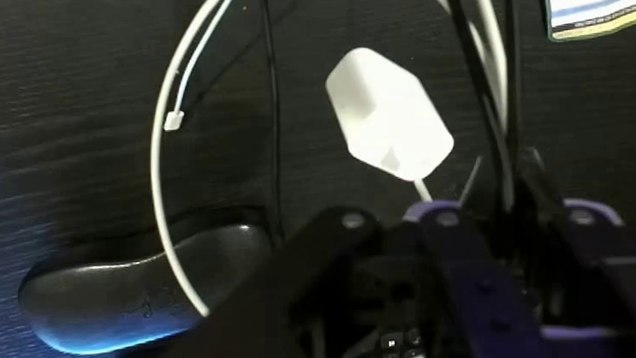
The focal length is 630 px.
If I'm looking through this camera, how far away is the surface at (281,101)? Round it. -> 45 centimeters.
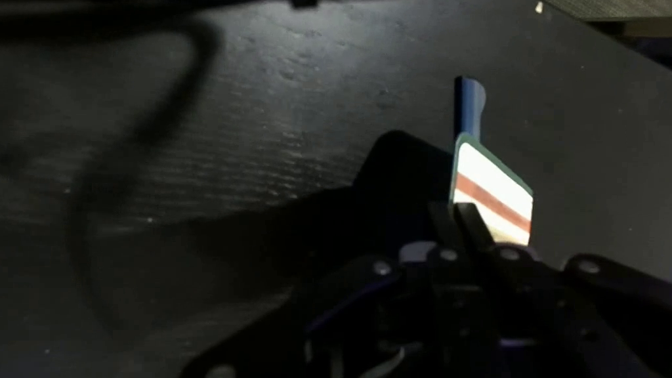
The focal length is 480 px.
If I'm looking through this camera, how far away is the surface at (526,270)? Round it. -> 12 centimeters.
